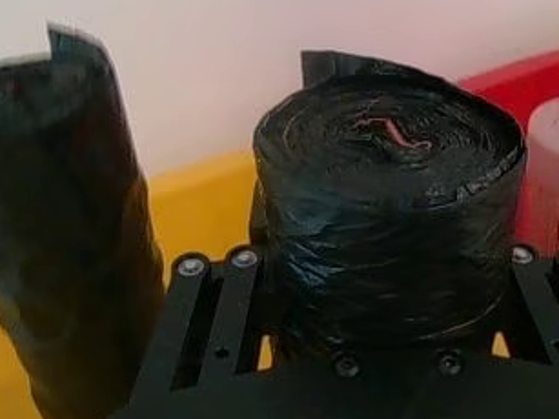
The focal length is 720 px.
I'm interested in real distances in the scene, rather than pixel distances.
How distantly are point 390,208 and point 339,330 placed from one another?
30 mm

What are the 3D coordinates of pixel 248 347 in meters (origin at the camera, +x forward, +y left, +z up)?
(0.139, 0.005, -0.025)

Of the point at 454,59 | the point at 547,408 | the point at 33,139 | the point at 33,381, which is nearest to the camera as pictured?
the point at 547,408

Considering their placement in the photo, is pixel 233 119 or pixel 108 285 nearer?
pixel 108 285

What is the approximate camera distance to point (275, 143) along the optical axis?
0.442ft

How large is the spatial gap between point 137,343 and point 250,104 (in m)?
0.21

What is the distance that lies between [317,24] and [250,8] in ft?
0.14

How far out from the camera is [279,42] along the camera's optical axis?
0.39 m

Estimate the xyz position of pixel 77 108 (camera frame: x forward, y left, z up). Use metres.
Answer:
(0.176, 0.047, 0.024)

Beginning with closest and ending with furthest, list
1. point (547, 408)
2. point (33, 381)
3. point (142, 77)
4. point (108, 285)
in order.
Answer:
point (547, 408) < point (108, 285) < point (33, 381) < point (142, 77)

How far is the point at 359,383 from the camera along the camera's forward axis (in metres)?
0.11

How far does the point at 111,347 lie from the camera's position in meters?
0.21

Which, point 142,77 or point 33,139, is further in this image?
point 142,77

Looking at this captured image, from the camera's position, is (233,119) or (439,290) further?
(233,119)

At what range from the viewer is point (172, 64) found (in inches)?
14.63

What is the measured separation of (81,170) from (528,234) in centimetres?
20.6

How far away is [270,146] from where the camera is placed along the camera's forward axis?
0.13 m

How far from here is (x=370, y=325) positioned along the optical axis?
13.1 centimetres

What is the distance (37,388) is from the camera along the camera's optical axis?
0.736ft

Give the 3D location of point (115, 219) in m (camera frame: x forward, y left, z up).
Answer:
(0.194, 0.042, -0.002)

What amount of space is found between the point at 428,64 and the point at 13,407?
0.29m

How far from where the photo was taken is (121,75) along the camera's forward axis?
36.5cm

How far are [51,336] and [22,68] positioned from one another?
0.233ft
